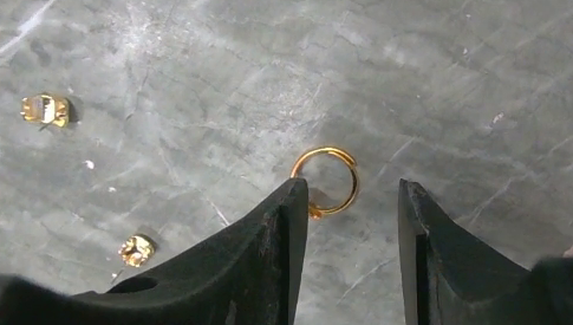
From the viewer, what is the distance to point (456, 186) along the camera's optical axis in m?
0.16

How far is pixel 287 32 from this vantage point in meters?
0.15

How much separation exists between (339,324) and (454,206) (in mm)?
63

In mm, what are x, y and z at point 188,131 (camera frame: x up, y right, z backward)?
(10, -31, -173)

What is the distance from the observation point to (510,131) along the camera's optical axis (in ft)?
0.48

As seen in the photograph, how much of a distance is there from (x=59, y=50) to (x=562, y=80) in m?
0.15

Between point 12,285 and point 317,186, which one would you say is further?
point 317,186

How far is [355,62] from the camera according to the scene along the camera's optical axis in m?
0.15

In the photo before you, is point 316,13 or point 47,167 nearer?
point 316,13

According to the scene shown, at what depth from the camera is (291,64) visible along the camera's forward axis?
0.509 feet

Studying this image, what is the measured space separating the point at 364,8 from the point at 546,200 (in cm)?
8.2

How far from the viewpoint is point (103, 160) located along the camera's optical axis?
0.606ft

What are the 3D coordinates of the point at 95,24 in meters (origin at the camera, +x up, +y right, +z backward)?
(0.043, -0.058, -0.166)

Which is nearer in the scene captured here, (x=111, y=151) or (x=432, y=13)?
(x=432, y=13)

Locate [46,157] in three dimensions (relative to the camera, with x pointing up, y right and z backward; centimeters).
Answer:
(0.2, -8.0, -19.0)

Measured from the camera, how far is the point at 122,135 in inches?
7.05

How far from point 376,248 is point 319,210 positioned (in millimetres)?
23

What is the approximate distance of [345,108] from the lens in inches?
6.15

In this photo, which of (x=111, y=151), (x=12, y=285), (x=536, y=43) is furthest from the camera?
(x=111, y=151)

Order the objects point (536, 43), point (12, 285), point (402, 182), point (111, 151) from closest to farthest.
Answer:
1. point (12, 285)
2. point (536, 43)
3. point (402, 182)
4. point (111, 151)

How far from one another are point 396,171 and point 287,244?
4.6cm

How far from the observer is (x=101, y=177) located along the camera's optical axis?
0.616ft
